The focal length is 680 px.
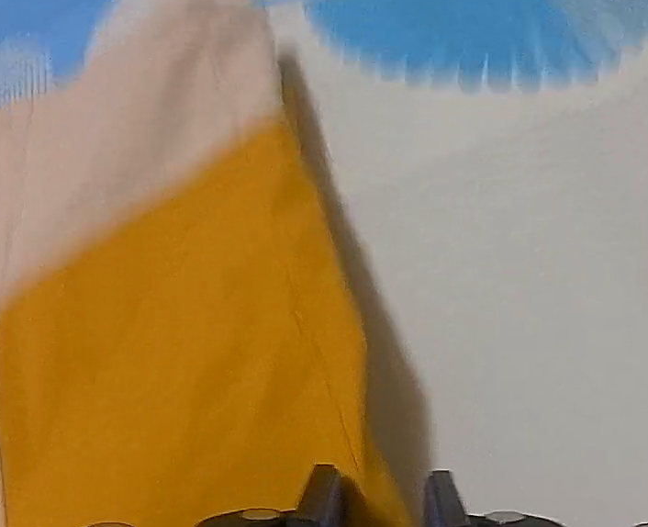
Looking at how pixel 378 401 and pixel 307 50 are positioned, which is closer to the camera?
pixel 378 401

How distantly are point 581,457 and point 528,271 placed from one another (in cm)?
7.3

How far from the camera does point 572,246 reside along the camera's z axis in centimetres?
24.3

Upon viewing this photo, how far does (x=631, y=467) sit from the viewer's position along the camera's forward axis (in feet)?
0.624

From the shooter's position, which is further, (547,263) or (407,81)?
(407,81)

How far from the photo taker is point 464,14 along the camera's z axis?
13.56 inches

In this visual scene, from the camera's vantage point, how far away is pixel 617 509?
0.604 feet

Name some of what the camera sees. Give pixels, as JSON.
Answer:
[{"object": "yellow panel", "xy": [171, 351]}]

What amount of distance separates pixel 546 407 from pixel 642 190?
0.101 metres

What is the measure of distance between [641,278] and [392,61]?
0.559 feet

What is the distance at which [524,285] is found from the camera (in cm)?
24.0

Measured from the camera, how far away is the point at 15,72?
456 mm

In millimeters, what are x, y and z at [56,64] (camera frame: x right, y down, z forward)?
(-187, -140, 441)

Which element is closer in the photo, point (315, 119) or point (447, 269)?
point (447, 269)

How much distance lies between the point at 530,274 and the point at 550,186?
0.043 meters

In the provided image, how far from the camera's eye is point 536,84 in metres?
0.300

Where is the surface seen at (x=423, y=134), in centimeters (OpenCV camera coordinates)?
(4.3, -5.7, 29.8)

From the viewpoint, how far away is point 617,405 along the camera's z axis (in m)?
0.204
